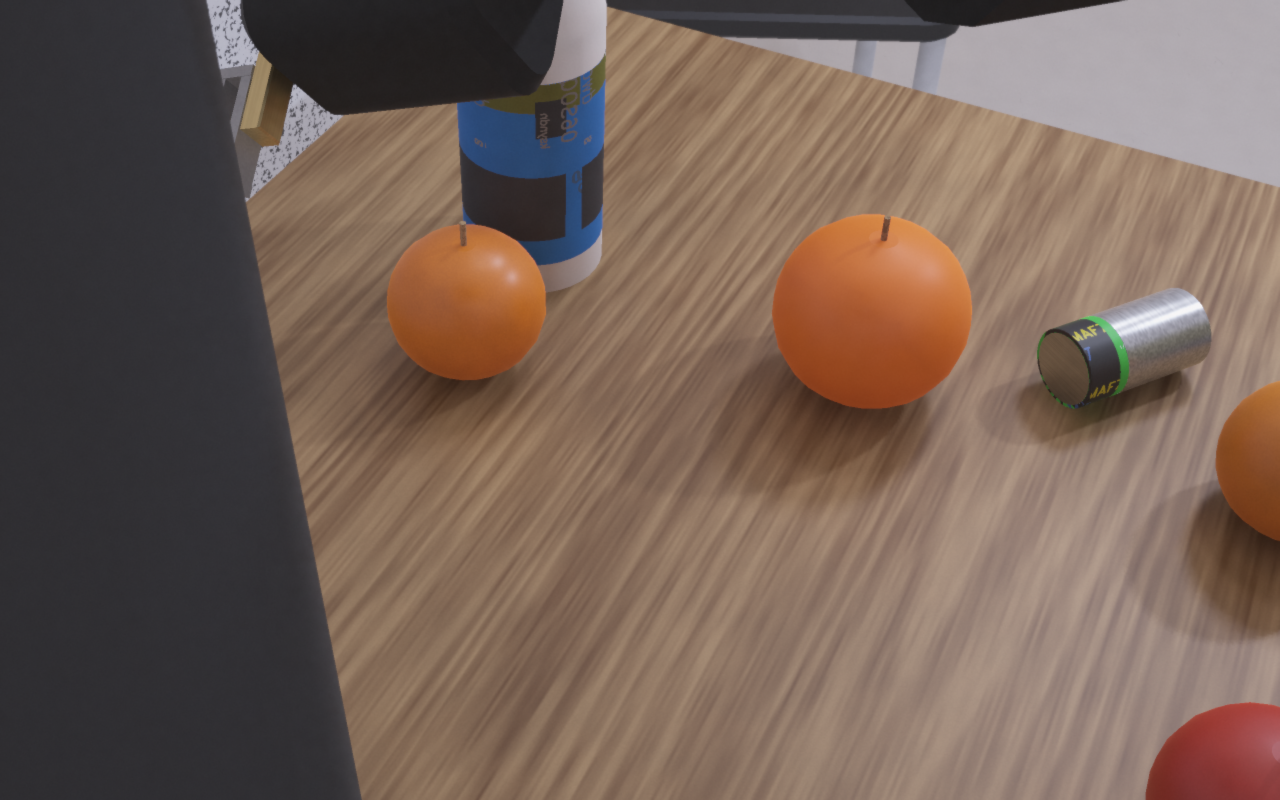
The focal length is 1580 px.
Prompt: Depth reading at the spot at <946, 423>?
Response: It's about 62.0 cm away.

Prompt: How much distance separates the camera from the spot at <169, 202>?
Response: Somewhere near 16.4 cm.

Prompt: Is the battery near <1123, 347> out past 30 cm from the camera? Reply YES or NO.
Response: YES

Prompt: Quick check: how far is the battery near <1123, 347> from the spot at <859, 584>?
Response: The distance is about 14.9 cm.

Prompt: depth of the spot at <523, 155>
Response: 62.2 cm or so.

Prompt: How far back from the lens is the spot at <596, 262>?
Response: Close to 68.3 cm.

Prompt: The spot at <523, 155> is how far from the spot at <937, 213>?
Response: About 20.8 cm, straight-line.

Prompt: Does the spot at <859, 584> fall at a range of less than 30 cm from the camera? Reply YES or NO.
Response: NO

